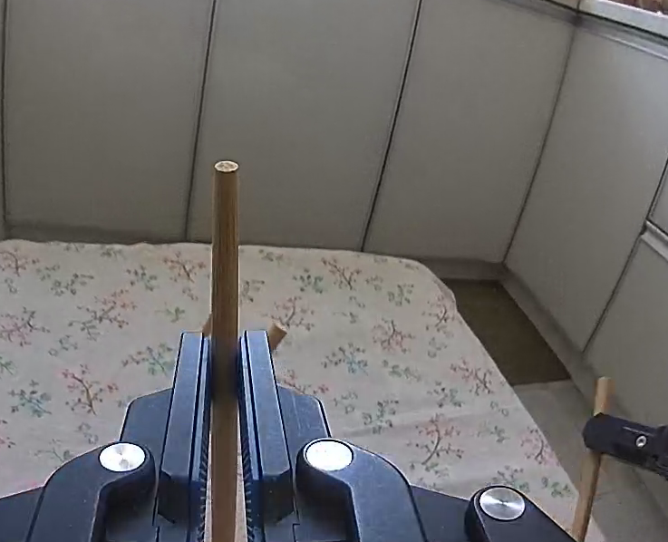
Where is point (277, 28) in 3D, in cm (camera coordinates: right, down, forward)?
(-9.6, -45.8, 98.8)

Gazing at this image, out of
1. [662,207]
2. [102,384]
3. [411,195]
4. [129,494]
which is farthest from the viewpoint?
[411,195]

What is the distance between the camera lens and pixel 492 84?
3.816 feet

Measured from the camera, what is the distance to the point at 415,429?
528 millimetres

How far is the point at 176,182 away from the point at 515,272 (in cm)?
87.3

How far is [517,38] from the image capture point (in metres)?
1.119

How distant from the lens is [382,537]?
0.223 feet

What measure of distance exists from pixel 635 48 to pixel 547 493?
2.965 ft

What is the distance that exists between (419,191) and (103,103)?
712 mm

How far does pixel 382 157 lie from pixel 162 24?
0.537m

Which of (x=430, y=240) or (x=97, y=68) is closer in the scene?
(x=97, y=68)

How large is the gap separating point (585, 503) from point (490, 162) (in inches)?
43.30

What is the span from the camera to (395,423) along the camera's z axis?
0.530 m

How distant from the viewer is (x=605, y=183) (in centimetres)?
108.0

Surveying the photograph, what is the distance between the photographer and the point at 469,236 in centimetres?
137.0

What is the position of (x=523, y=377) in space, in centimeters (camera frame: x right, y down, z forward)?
(42.5, 24.0, 118.3)

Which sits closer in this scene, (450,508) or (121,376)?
(450,508)

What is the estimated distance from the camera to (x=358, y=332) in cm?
63.9

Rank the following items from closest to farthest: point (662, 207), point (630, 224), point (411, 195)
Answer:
1. point (662, 207)
2. point (630, 224)
3. point (411, 195)

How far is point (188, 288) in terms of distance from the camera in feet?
2.044

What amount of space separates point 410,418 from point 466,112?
0.836 meters

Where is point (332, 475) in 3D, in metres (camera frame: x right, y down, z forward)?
(0.001, 0.031, 0.080)

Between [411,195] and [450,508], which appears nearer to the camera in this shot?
[450,508]
